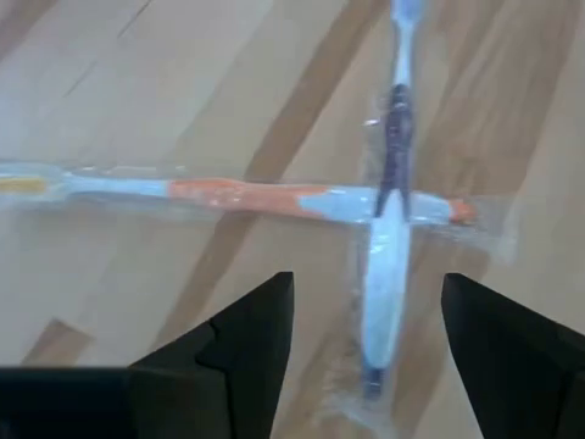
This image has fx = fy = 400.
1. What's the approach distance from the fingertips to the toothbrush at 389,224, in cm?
3.9
